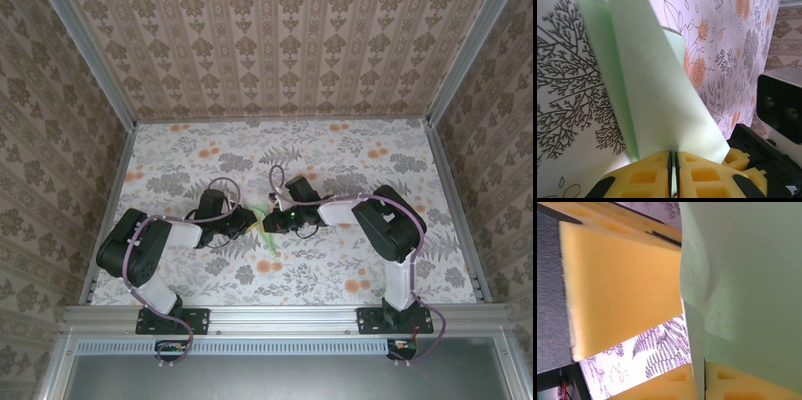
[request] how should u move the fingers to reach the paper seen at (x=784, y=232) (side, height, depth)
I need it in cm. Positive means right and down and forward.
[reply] [2.6, -4.8, 1.1]
